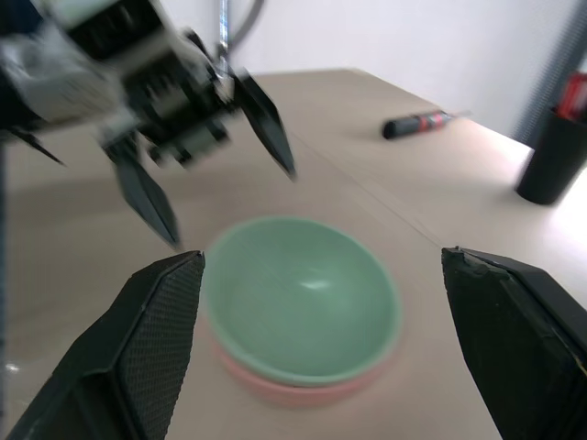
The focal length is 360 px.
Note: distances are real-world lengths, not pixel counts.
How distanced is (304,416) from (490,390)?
176 mm

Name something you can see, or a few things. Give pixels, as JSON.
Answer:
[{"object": "pink bowl", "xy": [303, 393]}]

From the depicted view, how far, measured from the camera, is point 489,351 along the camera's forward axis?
7.7cm

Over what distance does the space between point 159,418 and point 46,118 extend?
0.30 metres

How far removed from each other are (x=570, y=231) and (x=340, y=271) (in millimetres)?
329

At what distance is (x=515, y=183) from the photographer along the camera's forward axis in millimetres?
517

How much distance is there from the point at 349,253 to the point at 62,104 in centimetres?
25.8

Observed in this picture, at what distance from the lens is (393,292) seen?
9.98 inches

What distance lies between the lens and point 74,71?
0.867ft

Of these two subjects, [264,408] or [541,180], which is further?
[541,180]

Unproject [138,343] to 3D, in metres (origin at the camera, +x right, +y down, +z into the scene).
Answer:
(-0.026, 0.021, 0.063)

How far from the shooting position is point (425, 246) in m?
0.38

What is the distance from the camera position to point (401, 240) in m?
0.38

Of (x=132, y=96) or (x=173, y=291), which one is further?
(x=132, y=96)

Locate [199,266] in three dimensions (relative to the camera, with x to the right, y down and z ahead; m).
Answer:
(-0.024, 0.012, 0.096)

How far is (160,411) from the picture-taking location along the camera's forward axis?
7.0 cm

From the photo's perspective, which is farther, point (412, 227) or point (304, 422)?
point (412, 227)

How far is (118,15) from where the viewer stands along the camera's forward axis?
172 millimetres
